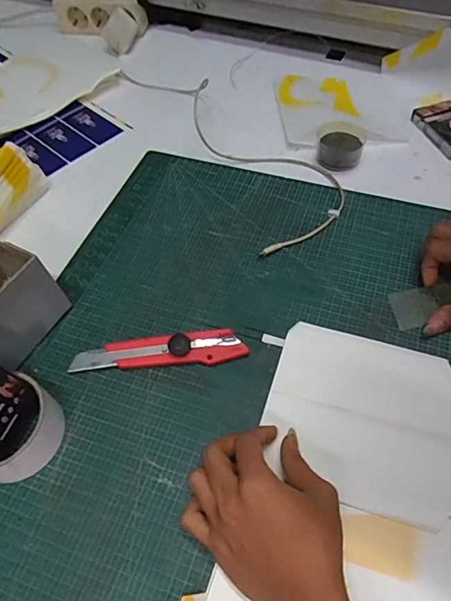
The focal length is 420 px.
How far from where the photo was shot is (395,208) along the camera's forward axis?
1.709 ft

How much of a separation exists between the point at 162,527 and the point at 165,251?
293 millimetres

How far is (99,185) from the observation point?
0.578 metres

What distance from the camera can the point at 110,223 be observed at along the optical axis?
1.749 ft

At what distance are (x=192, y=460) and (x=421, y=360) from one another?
9.21 inches

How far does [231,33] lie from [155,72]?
180 mm

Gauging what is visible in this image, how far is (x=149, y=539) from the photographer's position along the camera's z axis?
32.9 centimetres

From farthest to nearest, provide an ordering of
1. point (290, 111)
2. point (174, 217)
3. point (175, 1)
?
point (175, 1)
point (290, 111)
point (174, 217)

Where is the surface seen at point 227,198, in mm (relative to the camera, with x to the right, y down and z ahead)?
(3, -131, 548)

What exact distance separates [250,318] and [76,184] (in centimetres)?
31.9

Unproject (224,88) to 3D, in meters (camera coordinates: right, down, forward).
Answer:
(-0.001, -0.343, 0.699)

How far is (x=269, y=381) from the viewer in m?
0.397

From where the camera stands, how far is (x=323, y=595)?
0.255 meters

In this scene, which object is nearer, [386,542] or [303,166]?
[386,542]

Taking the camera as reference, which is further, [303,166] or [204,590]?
[303,166]

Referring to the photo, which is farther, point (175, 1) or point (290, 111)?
point (175, 1)

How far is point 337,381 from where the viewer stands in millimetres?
387

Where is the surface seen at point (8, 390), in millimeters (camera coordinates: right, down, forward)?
(-181, 75, 358)

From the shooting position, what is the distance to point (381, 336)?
417 mm

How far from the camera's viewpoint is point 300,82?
670 millimetres

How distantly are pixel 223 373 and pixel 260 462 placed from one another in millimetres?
118

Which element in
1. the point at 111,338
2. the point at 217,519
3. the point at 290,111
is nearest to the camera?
the point at 217,519

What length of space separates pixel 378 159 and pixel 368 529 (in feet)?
1.511
